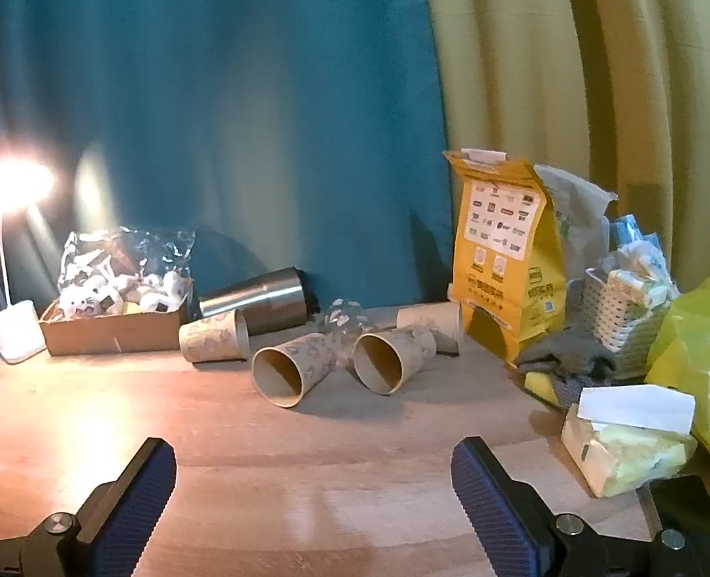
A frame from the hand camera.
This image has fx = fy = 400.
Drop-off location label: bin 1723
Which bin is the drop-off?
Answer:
The drop-off is bin 1723.
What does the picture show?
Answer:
A wooden table in front of curtains holds tipped-over cups, a metal tumbler, a yellow paper bag, a basket and other items, with two dark gripper jaws in the foreground.
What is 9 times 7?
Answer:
9 times 7 is 63.
How far back from the lens is the steel tumbler at pixel 260,294? Use a full sentence.
Answer:
The steel tumbler at pixel 260,294 is at a depth of 57.3 cm.
Need to know if the point at 470,195 is further from the camera than the point at 525,222. (yes/no)
Answer:
Yes.
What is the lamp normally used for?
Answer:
It is used to give light.
From the camera, how far is the teal curtain at pixel 187,97? Use a full sentence.
Answer:
The teal curtain at pixel 187,97 lies at roughly 52.2 cm from the camera.
From the camera, how far is the table at pixel 253,523? Use a full sentence.
Answer:
By my estimate, the table at pixel 253,523 is 28.0 cm from the camera.
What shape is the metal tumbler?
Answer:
It is roughly cylindrical.
